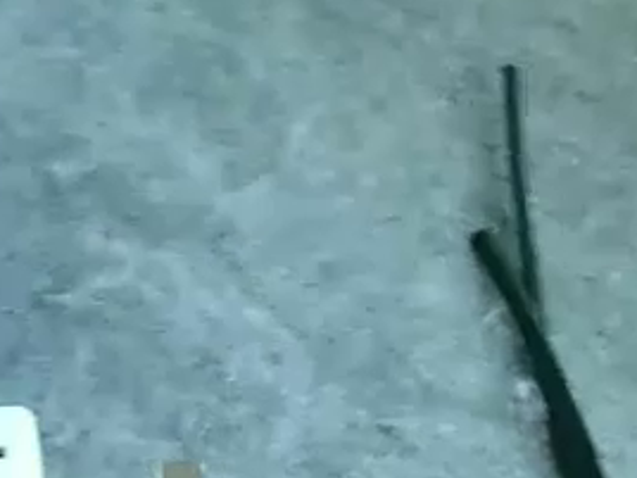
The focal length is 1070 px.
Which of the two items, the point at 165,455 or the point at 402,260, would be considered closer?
the point at 165,455

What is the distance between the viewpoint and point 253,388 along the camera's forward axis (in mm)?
218

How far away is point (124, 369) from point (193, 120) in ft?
0.20

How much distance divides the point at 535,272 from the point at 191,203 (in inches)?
3.18

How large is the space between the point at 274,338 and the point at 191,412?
0.03m

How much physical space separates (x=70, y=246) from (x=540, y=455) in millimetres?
111

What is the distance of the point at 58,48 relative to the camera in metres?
0.24

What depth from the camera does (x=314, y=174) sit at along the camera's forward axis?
0.24m

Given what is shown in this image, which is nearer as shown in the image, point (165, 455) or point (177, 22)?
point (165, 455)

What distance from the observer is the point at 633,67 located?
29.2 cm

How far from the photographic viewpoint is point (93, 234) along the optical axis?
0.22 meters

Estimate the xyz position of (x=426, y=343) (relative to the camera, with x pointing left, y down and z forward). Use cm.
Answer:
(-2.4, 2.3, 23.6)

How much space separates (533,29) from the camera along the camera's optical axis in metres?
0.29

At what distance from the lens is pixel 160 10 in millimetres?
250

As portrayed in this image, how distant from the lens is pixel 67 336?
0.21 m

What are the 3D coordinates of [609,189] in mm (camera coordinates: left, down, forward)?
(-71, -12, 272)

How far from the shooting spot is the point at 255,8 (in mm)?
259

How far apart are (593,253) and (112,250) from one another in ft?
0.38

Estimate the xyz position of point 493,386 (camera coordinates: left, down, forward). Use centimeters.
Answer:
(-3.9, 3.3, 23.7)

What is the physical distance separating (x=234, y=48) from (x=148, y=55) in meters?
0.02
